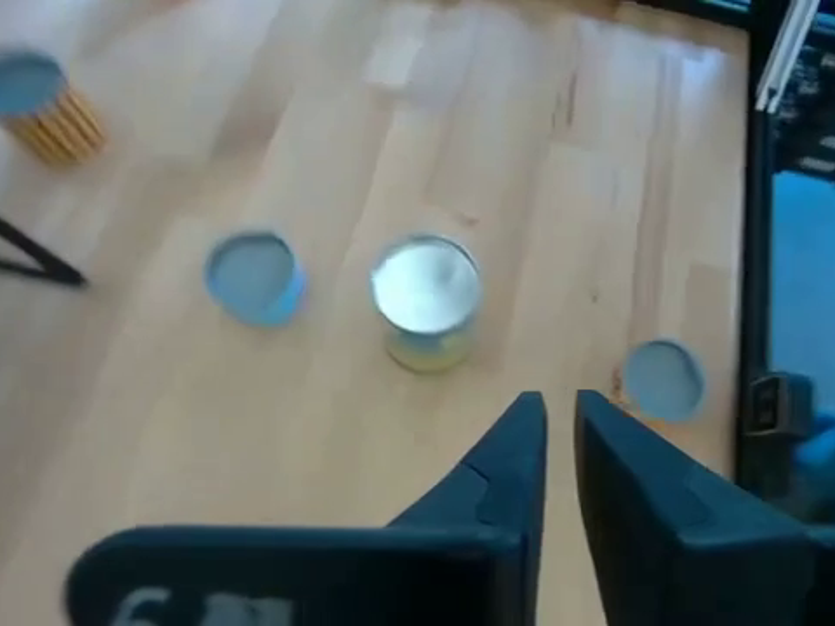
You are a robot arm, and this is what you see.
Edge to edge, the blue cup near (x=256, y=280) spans 7 cm.
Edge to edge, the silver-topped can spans 6 cm.
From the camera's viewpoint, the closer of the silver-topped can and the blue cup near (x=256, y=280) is the silver-topped can.
